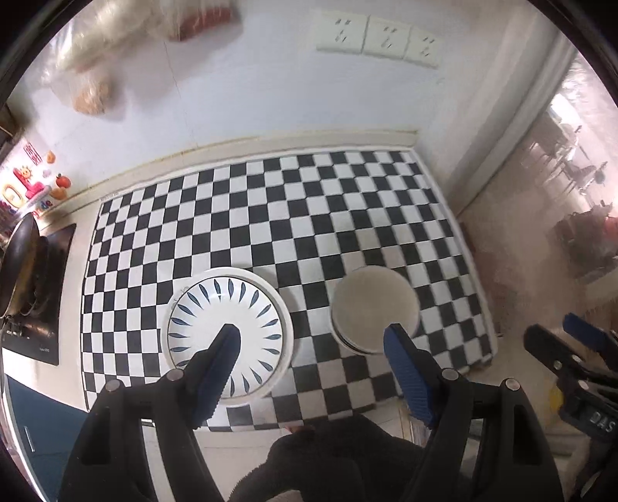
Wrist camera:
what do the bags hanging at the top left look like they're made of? Clear plastic
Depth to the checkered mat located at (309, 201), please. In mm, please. Approx. 465 millimeters
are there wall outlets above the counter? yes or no Yes, there are.
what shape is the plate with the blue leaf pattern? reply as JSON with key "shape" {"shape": "round"}
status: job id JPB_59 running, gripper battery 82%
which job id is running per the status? JPB_59
